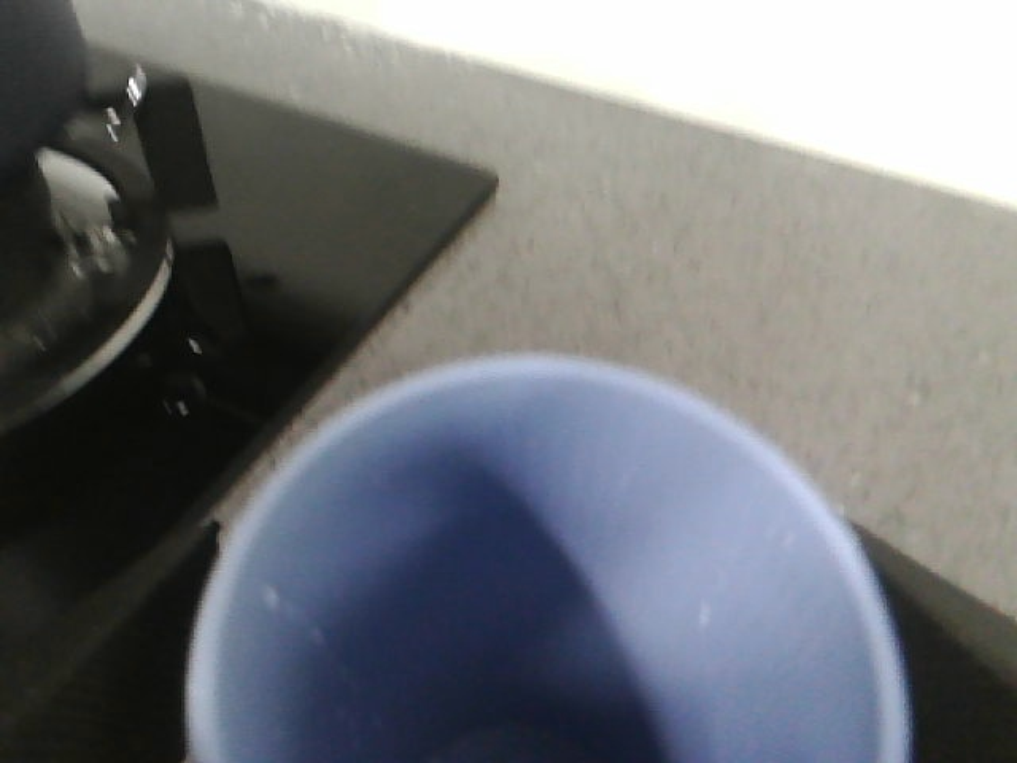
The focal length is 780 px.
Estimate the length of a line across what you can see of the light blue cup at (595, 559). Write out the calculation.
Real size ≈ 8.0 cm
Endpoints: (220, 559), (865, 559)
Apparent size = 865 - 220 = 645 px
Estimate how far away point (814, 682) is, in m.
0.092
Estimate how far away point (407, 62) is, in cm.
41.6
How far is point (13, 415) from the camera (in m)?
0.230
